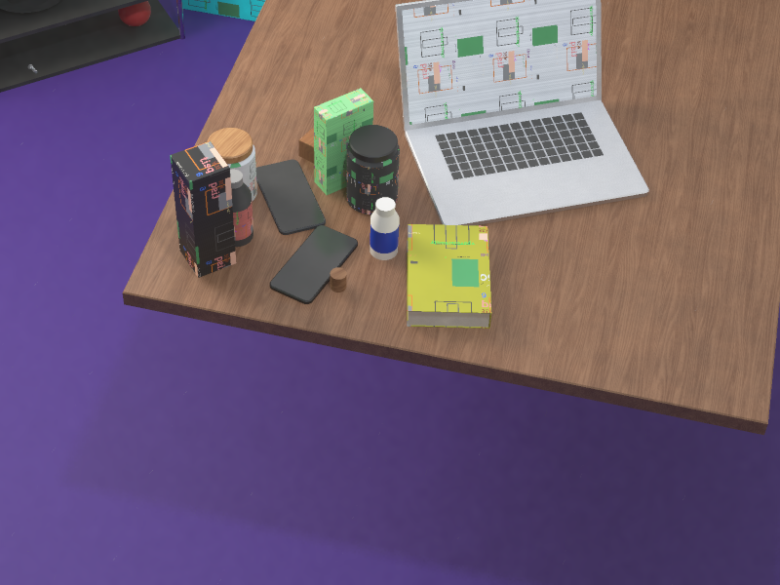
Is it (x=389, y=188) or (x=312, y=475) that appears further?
(x=312, y=475)

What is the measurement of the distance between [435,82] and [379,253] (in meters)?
0.353

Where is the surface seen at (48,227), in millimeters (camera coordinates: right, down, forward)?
(-756, -143, 3421)

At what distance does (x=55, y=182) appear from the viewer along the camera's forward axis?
351.7cm

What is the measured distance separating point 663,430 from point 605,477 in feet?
0.564

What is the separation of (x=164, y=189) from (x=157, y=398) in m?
0.604

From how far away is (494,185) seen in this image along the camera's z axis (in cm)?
254.0

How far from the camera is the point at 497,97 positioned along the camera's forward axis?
264.2cm

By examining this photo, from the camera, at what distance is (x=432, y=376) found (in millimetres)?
3165

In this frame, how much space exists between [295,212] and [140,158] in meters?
1.183

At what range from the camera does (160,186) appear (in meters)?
3.519

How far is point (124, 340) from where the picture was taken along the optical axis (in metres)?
3.207

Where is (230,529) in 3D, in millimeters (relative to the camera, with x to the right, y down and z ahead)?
(-299, 445, 2902)

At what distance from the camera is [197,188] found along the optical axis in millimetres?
2265

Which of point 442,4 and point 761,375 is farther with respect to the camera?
point 442,4

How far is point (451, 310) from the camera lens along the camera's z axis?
2.321 metres

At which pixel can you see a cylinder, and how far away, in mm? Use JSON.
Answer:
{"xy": [337, 280], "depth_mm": 2366}

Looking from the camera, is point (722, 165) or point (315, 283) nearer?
point (315, 283)

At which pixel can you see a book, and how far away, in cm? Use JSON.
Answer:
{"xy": [448, 276], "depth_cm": 236.8}
